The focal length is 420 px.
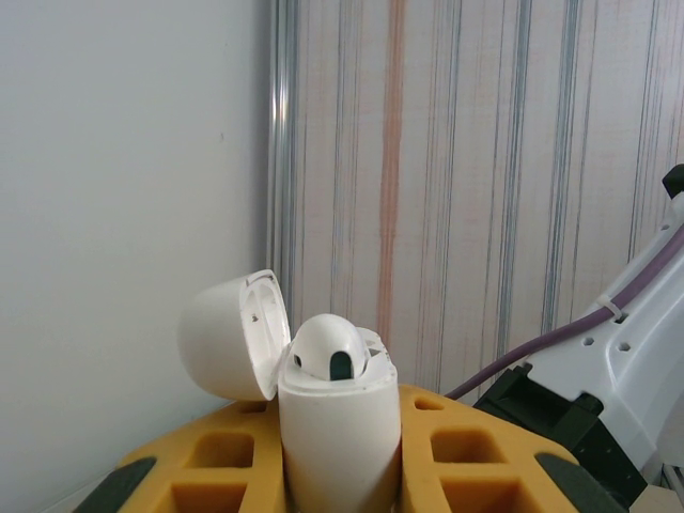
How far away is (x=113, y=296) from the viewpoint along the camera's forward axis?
2.183ft

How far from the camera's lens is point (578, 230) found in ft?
2.26

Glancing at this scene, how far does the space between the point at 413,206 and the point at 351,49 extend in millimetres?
345

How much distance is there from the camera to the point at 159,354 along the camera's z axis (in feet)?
2.48

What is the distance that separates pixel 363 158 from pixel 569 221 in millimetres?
393

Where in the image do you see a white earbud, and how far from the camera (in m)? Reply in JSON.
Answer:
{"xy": [326, 344], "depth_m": 0.071}

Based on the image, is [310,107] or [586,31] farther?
[310,107]

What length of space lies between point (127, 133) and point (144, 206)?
0.12 metres

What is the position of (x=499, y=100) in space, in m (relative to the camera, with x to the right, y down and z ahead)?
(0.283, -0.272, 0.729)

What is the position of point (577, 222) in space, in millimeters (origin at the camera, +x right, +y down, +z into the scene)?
(397, -55, 689)

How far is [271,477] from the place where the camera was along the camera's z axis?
0.06 m

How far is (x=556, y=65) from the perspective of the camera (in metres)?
0.69

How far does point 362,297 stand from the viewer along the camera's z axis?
0.87 meters

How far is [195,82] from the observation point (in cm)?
77.7

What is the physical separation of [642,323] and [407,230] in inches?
23.31

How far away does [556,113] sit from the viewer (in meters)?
0.69

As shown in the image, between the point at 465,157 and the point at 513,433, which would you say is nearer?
the point at 513,433

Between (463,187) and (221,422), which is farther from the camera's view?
(463,187)
